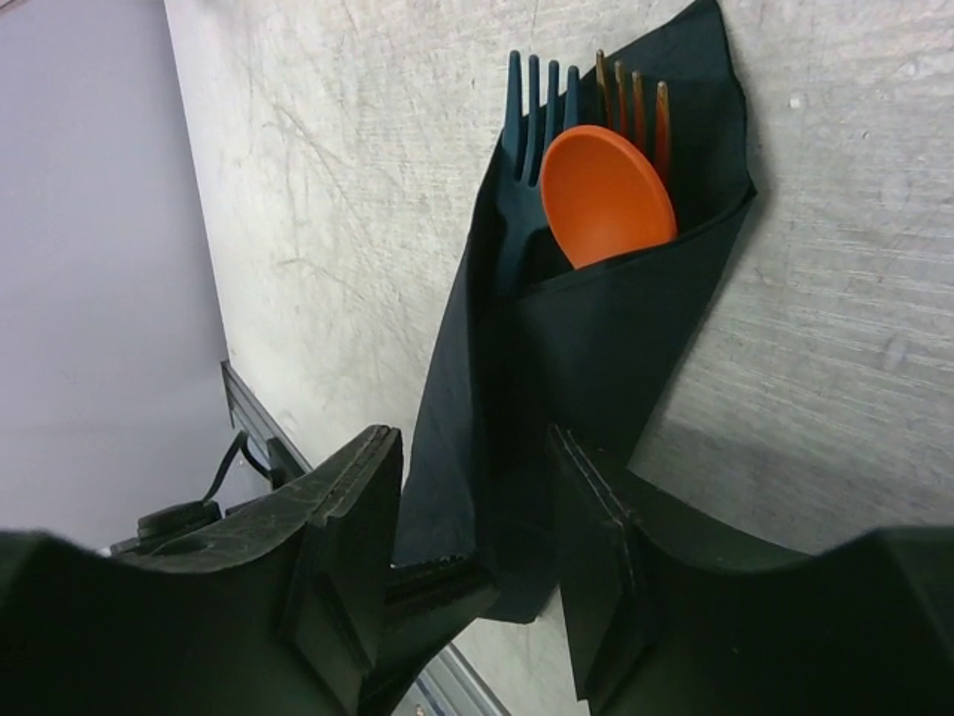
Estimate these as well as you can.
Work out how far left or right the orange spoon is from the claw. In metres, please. 0.033 right
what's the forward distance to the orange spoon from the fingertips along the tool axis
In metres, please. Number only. 0.029
